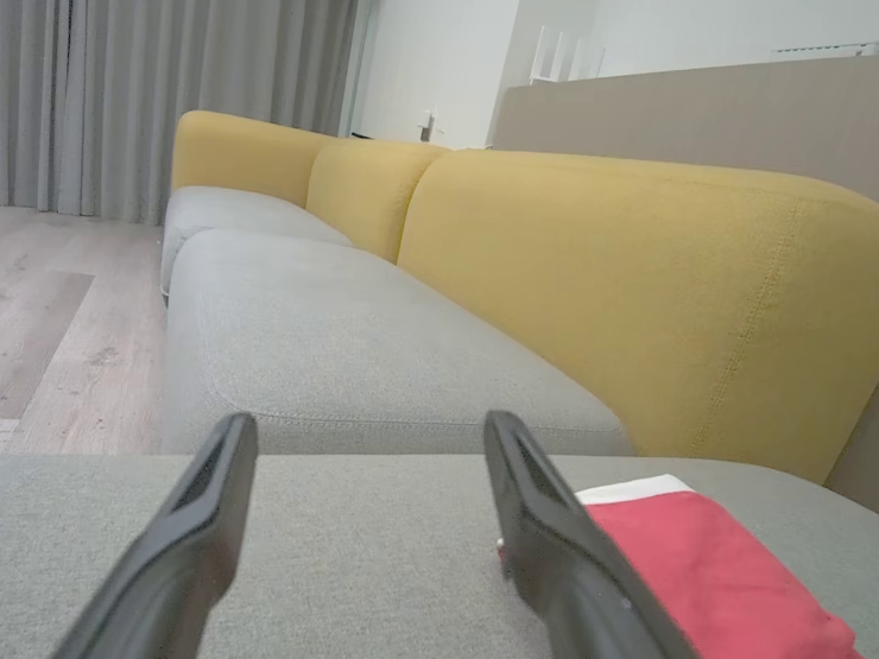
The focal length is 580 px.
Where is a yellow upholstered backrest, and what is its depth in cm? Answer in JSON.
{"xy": [706, 285], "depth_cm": 72.9}
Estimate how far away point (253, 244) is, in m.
1.298
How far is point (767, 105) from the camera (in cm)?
99.2
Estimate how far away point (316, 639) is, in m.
0.253
